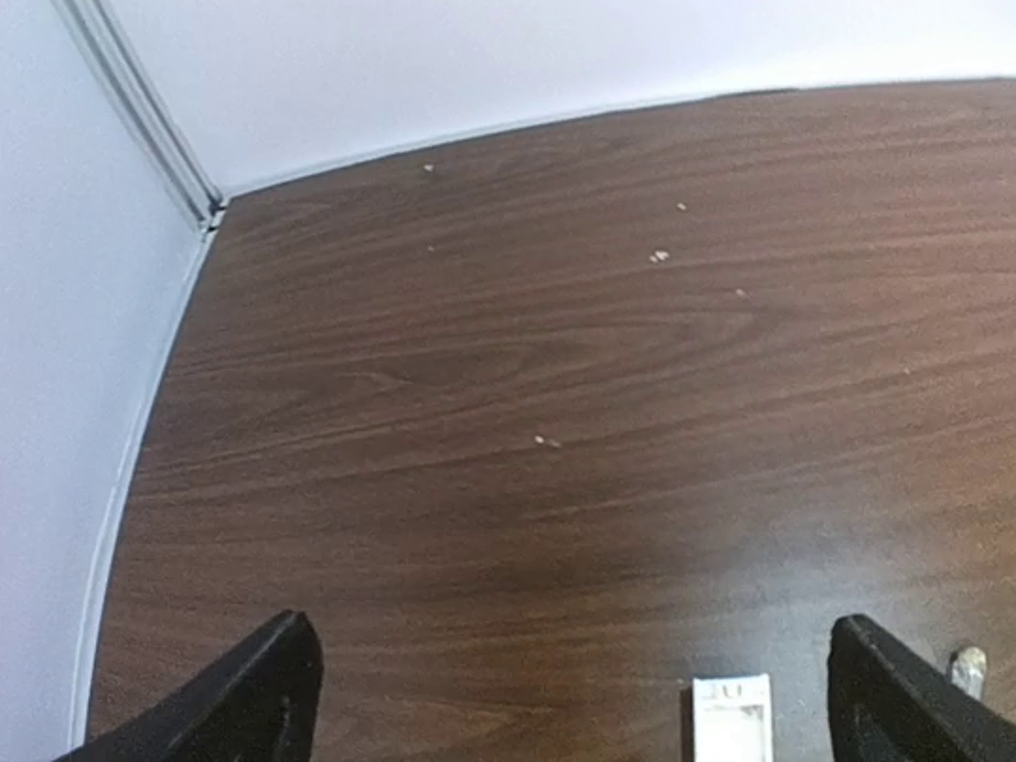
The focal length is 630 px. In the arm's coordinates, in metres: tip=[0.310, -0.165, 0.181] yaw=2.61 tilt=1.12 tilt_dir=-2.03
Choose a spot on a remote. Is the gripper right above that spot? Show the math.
Remote: pixel (734, 725)
Spot straight below the gripper: (630, 726)
Offset right in the picture ≈ 0.041 m
Offset up in the picture ≈ -0.004 m
Picture right, in the arm's axes = (cos(yaw), sin(yaw)) = (cos(2.61), sin(2.61)) = (-0.862, 0.507)
Picture up, in the arm's axes = (-sin(yaw), cos(yaw)) = (-0.507, -0.862)
Move = offset right × picture right + offset up × picture up = 0.041 × (-0.862, 0.507) + (-0.004) × (-0.507, -0.862) = (-0.033, 0.024) m
Goal = tip + move = (0.310, -0.165) + (-0.033, 0.024) = (0.277, -0.141) m
Distance to move = √((-0.033)² + 0.024²) = 0.041 m
Lined up (within 0.02 m)? 0.041 ≥ 0.02, so no
